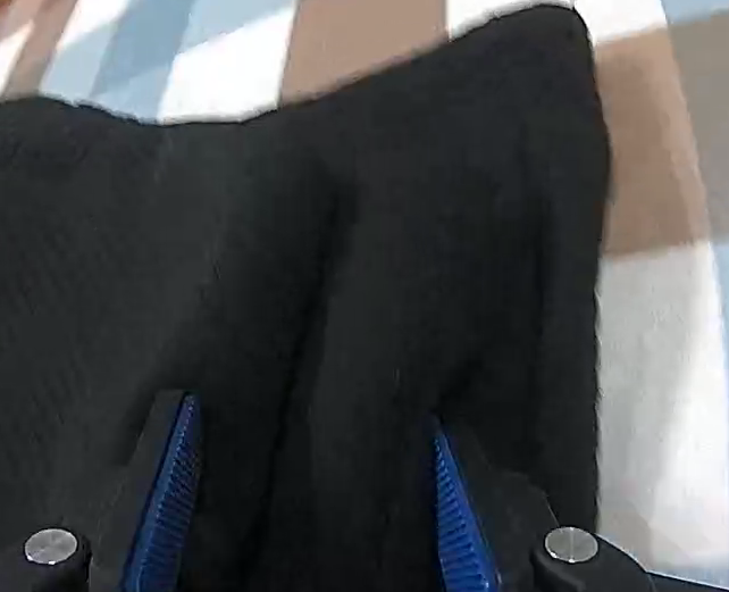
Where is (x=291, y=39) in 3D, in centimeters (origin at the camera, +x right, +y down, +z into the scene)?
(-2.6, -9.4, 24.1)

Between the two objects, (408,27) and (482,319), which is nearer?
(482,319)

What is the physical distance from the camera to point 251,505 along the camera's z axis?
12.8cm

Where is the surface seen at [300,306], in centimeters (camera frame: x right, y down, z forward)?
(-1.3, 0.2, 14.6)

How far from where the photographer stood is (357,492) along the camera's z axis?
0.121 meters

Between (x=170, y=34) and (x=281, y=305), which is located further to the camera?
(x=170, y=34)

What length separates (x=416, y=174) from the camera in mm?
152

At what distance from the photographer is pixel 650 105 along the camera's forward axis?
0.156 metres

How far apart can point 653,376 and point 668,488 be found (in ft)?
0.076

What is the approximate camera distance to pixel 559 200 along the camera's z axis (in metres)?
0.142

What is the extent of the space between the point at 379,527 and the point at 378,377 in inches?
1.10

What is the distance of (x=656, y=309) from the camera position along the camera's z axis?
0.137 m

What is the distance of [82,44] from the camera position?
1.145 feet

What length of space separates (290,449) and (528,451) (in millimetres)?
46

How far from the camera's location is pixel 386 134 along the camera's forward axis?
0.163 meters

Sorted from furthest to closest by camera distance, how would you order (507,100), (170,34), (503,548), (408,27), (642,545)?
(170,34), (408,27), (507,100), (642,545), (503,548)

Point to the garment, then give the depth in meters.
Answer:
(276,257), 0.147 meters

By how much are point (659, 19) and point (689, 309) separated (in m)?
0.082
